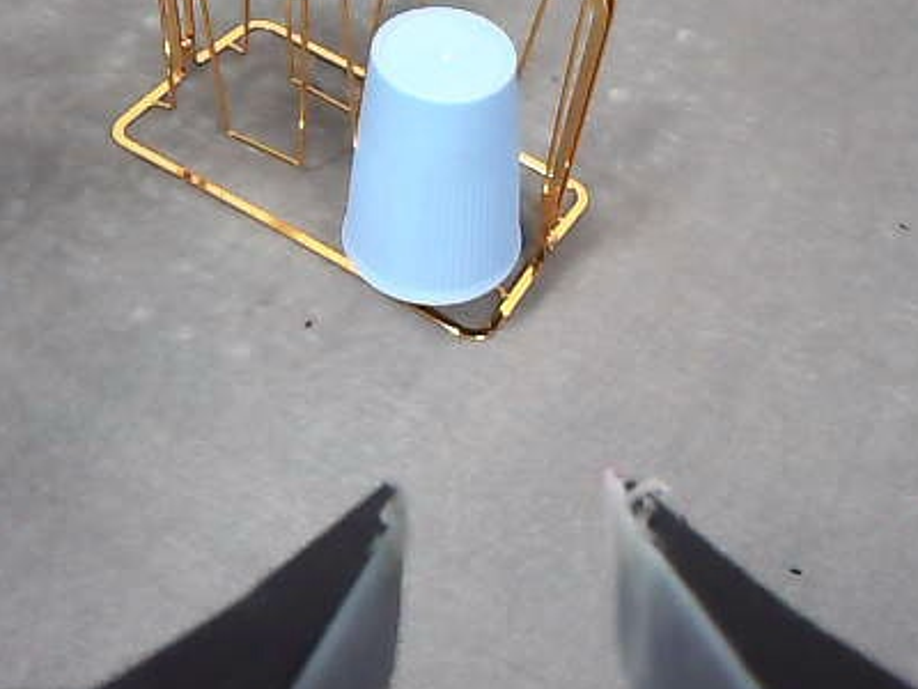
Looking at this frame, should the TCP go left to align with the rack located at column 584, row 88? Write 1 for yes and 0 for no. 0
Should the end effector go left or right so it's aligned with the seated cup located at column 434, row 159? Left.
